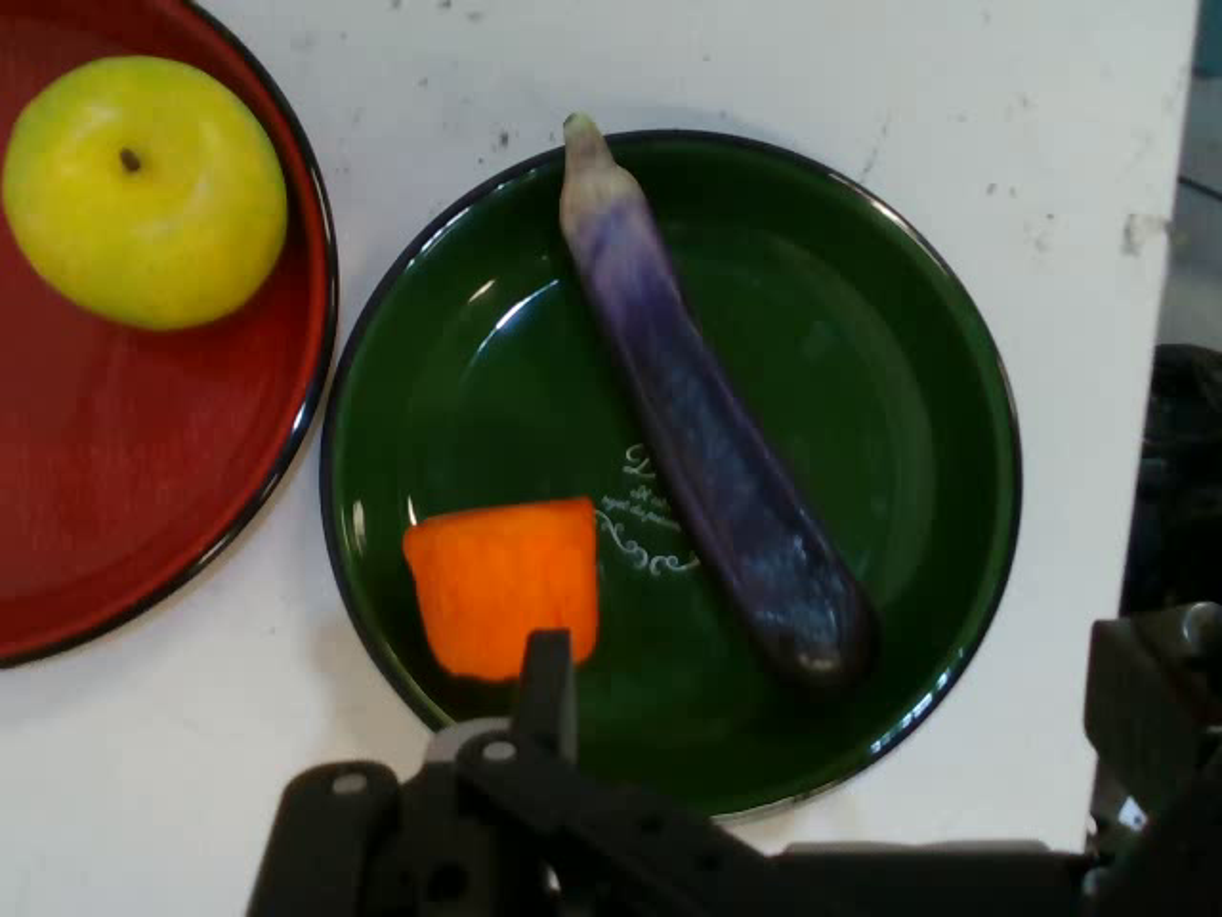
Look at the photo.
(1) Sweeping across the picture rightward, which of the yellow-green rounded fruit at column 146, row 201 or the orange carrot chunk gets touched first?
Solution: The yellow-green rounded fruit
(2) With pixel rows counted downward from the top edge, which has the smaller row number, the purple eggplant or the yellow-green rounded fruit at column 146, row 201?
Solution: The yellow-green rounded fruit
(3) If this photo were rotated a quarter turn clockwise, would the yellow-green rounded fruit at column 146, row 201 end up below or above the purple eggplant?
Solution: Above
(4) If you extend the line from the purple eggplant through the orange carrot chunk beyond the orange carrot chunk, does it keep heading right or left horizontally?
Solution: Left
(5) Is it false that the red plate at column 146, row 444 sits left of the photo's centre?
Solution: No
